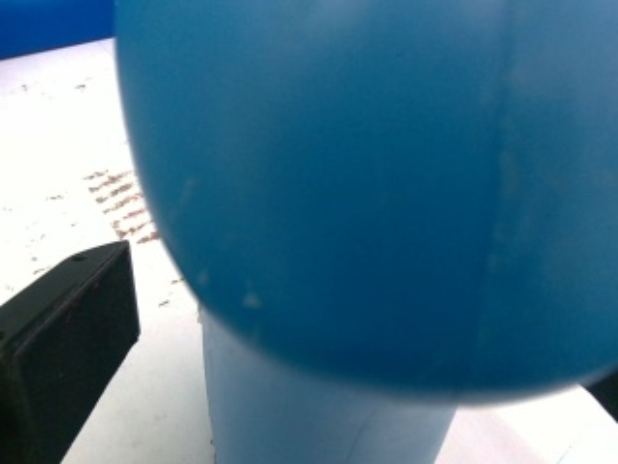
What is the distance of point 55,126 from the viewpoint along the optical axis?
282 mm

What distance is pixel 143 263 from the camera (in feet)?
0.678

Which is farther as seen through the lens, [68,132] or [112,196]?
[68,132]

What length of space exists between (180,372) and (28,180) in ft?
0.528

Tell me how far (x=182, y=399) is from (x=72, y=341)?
10.3 cm

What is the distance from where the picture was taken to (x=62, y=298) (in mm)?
70

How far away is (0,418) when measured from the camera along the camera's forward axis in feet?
0.197

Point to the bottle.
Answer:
[408, 194]

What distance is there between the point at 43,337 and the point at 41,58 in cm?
38.0

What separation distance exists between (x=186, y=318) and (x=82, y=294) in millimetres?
119

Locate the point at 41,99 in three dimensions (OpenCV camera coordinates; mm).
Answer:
(-200, -99, 305)

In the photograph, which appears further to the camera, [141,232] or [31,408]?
[141,232]

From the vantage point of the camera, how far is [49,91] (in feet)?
1.027

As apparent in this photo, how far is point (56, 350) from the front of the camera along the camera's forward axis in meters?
0.067

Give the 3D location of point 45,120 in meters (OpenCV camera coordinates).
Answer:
(-0.185, -0.078, 0.286)

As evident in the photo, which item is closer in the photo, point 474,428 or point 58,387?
point 58,387

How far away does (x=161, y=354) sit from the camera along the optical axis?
0.174 metres

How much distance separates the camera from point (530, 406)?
0.571 feet
